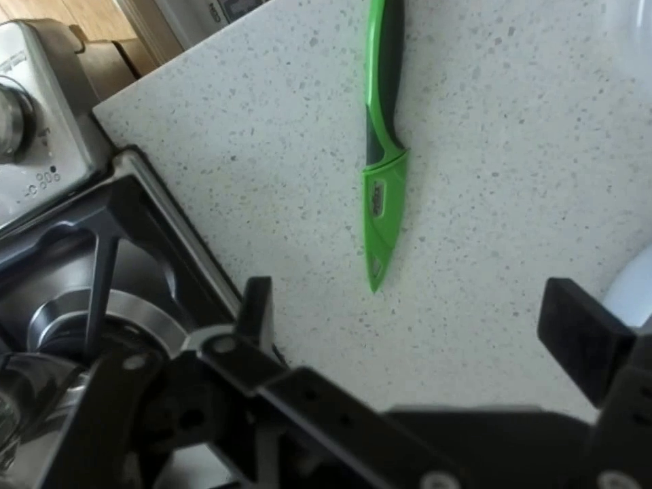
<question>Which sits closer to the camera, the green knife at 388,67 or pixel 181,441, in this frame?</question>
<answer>pixel 181,441</answer>
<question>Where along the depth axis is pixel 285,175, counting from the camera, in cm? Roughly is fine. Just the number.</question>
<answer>33</answer>
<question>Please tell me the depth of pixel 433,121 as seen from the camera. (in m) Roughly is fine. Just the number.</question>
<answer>0.31</answer>
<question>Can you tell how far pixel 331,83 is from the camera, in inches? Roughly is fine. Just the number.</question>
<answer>12</answer>
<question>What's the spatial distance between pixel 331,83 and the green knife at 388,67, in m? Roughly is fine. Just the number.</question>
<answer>0.04</answer>
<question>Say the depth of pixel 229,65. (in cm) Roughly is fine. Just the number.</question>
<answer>30</answer>
